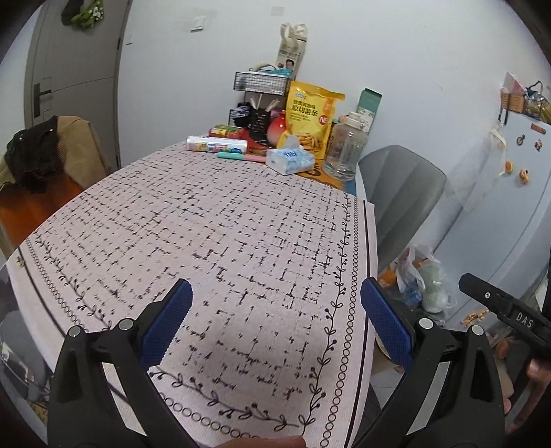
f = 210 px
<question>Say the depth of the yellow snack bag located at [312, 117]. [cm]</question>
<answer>70.2cm</answer>
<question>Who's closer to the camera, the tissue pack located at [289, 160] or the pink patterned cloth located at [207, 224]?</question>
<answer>the pink patterned cloth</answer>
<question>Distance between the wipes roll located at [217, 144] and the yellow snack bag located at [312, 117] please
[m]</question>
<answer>0.353m</answer>
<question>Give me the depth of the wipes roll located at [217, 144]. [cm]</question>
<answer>63.3cm</answer>
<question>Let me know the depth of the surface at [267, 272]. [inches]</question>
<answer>12.7in</answer>
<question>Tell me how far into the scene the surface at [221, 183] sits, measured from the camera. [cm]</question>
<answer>50.7cm</answer>
